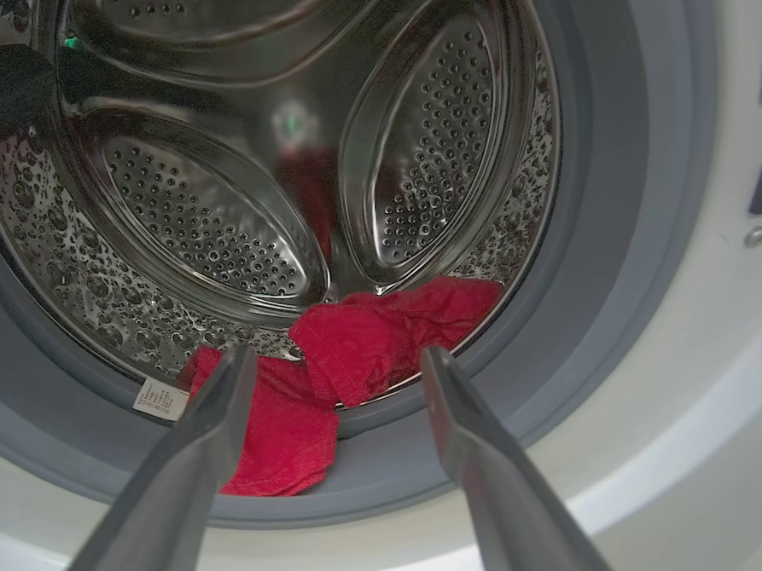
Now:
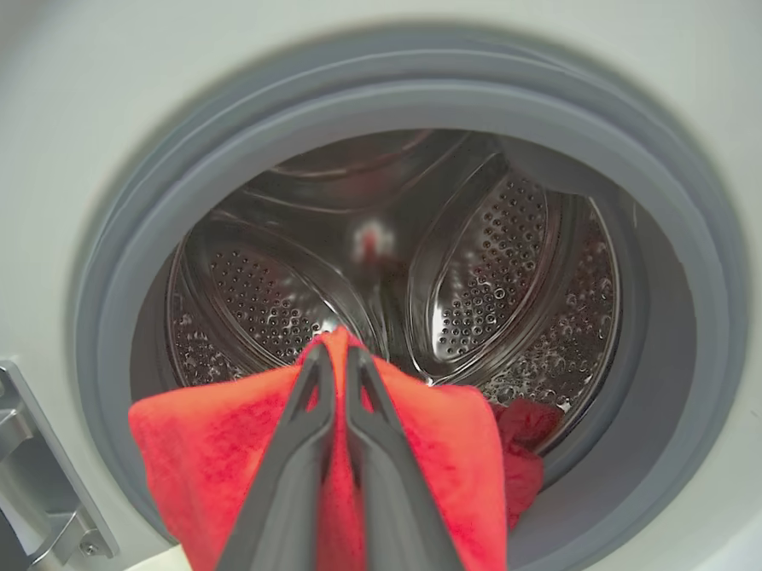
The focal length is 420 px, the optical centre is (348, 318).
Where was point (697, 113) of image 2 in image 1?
out of view
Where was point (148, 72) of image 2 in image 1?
out of view
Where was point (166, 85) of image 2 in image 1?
out of view
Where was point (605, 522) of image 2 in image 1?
[534, 395]
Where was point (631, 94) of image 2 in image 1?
out of view
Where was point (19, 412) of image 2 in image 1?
out of view
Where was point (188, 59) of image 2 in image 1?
out of view
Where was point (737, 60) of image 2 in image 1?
out of view
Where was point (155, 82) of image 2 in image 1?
out of view
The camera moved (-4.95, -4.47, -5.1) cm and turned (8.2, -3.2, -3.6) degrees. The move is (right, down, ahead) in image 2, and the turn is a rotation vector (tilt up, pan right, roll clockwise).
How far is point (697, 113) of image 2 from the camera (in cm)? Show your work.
Same point in image 1: out of view, so can't triangulate
Estimated depth ≈ 14.0 cm
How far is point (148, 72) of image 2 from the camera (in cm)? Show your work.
Same point in image 1: out of view, so can't triangulate
Estimated depth ≈ 13.9 cm
